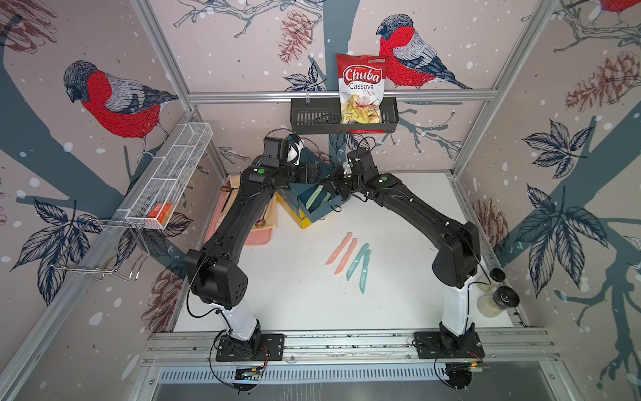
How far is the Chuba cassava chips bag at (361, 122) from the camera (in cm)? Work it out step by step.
True size ≈ 14.8 cm
Opposite edges: (341, 122), (381, 123)
Size in the image = sqrt((381 - 341)^2 + (123 - 122)^2) = 40 px
Focal length ≈ 240 px
Distance from the camera = focal length * true size / size in the image = 240 * 14.8 / 40 = 88.8 cm
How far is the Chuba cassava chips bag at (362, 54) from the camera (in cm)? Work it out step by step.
True size ≈ 18.0 cm
Opposite edges: (336, 53), (388, 56)
Size in the image = sqrt((388 - 336)^2 + (56 - 53)^2) = 52 px
Distance from the camera = focal length * true size / size in the image = 240 * 18.0 / 52 = 83.1 cm
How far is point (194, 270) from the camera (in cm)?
45.0
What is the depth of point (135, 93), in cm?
73.2
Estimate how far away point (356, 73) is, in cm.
83.1
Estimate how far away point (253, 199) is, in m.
0.529
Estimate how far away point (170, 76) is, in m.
0.863
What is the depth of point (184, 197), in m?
0.959
